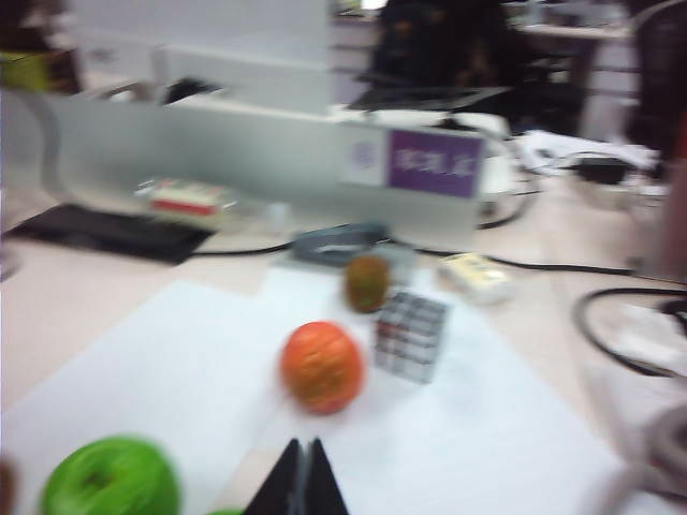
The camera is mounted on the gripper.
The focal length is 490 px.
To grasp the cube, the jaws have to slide right.
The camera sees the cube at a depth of 450 millimetres.
